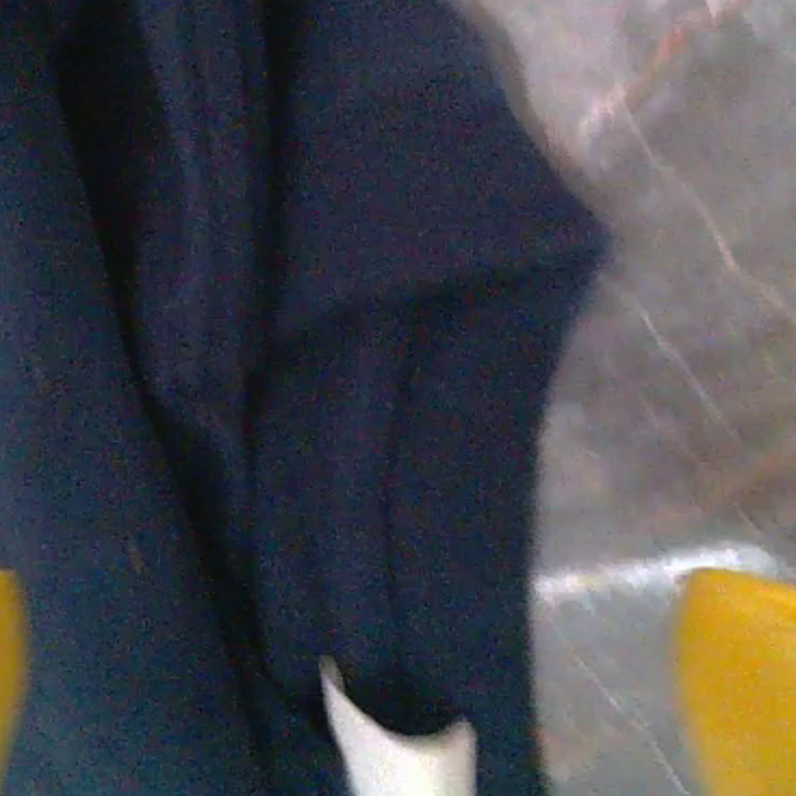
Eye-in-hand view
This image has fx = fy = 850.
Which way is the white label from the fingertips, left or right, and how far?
Right by 0.7 centimeters
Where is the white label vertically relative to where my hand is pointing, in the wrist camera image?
Down by 4.4 centimeters
